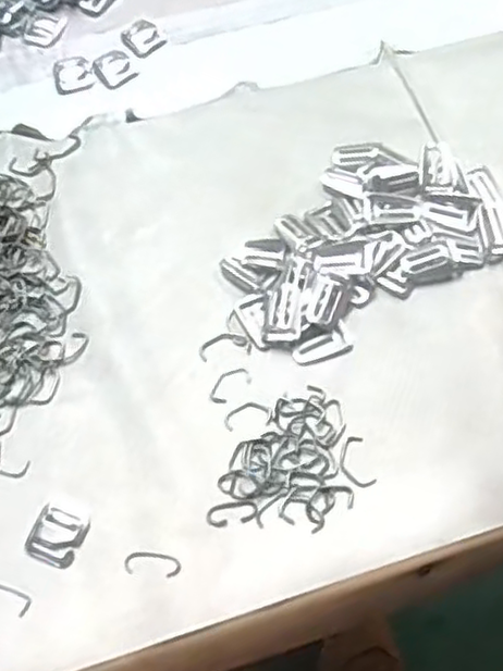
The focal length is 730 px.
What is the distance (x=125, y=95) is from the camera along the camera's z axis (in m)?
0.600

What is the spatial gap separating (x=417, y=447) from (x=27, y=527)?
24.8cm

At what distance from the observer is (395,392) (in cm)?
47.8

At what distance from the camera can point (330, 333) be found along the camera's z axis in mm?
495

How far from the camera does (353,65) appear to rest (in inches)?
23.64

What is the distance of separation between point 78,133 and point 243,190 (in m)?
0.147

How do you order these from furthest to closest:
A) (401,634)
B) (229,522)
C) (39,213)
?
1. (401,634)
2. (39,213)
3. (229,522)

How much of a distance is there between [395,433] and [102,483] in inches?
7.41

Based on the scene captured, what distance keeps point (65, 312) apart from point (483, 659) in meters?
0.914

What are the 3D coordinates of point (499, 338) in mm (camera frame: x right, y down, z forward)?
(168, 2, 490)

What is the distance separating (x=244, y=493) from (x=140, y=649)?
0.344ft

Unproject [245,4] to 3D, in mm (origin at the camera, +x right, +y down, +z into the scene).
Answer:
(-5, -295, 637)

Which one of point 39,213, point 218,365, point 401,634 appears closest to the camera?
point 218,365

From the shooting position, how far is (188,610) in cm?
43.2

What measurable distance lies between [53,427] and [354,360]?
0.668 ft

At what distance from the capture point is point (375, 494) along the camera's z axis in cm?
45.3

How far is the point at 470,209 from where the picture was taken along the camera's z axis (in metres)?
0.530

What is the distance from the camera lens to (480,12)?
2.000ft

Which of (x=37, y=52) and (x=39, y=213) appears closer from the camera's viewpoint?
(x=39, y=213)

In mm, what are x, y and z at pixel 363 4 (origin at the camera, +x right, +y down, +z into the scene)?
(98, -290, 623)

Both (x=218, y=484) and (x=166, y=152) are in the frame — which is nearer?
(x=218, y=484)

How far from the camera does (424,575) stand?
1.458 feet
